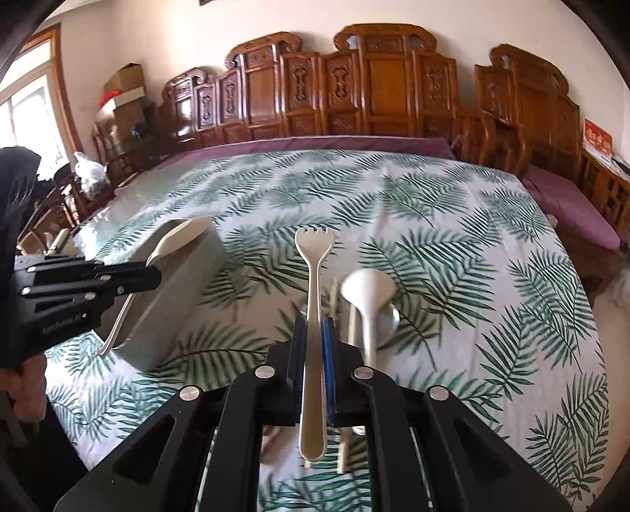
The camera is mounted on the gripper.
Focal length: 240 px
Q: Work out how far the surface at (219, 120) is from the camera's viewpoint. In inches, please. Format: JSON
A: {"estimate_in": 51.1}
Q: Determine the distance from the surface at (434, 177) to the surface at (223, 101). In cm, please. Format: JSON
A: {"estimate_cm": 143.7}
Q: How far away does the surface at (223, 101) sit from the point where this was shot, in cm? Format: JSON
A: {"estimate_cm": 121.9}
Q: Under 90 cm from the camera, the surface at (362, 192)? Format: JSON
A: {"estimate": true}
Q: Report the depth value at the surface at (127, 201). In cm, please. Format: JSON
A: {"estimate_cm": 64.2}
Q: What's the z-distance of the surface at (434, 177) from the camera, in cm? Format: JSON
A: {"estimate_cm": 43.5}
